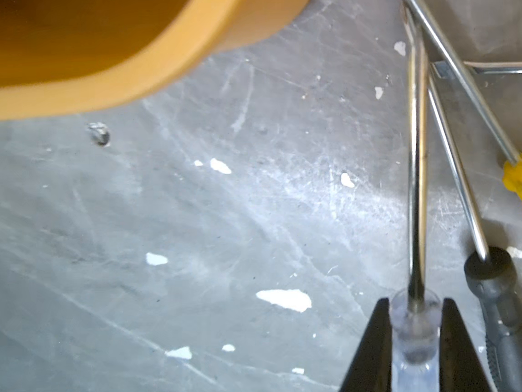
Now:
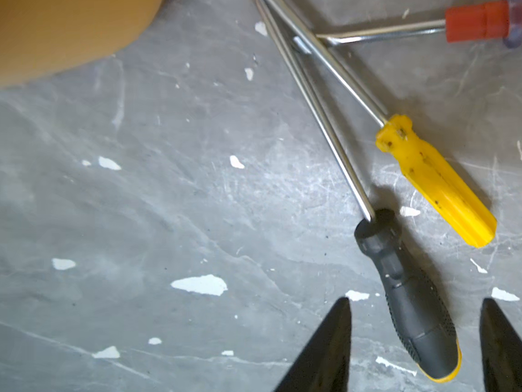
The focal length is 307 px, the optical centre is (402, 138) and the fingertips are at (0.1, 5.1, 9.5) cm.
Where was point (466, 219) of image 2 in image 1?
out of view
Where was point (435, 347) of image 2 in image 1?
out of view
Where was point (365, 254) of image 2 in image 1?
[476, 295]
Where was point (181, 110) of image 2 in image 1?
[303, 122]
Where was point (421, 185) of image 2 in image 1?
out of view
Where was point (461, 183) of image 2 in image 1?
out of view
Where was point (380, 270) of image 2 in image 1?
[488, 314]
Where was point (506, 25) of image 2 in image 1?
out of view
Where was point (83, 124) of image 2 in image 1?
[203, 125]
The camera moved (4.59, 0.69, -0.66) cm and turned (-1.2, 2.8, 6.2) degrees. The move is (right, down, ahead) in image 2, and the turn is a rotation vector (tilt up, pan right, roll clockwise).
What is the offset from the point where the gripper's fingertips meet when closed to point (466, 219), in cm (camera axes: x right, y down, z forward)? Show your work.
In image 1: out of view, so can't triangulate
Depth ~ 13.1 cm
Right of the camera ~ 2.7 cm
Down from the camera ~ 3.2 cm
From the fingertips = (right, down, depth) - fingertips = (2.7, 3.2, 13.1) - (0.1, 5.1, 9.5) = (2.6, -1.9, 3.6) cm
Would the fingertips close on that exact spot? no
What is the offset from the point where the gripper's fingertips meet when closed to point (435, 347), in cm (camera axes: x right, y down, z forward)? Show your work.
In image 1: out of view, so can't triangulate
Depth ~ 14.0 cm
Right of the camera ~ 1.5 cm
Down from the camera ~ 8.9 cm
From the fingertips = (right, down, depth) - fingertips = (1.5, 8.9, 14.0) - (0.1, 5.1, 9.5) = (1.4, 3.8, 4.5) cm
Would the fingertips close on that exact spot? no
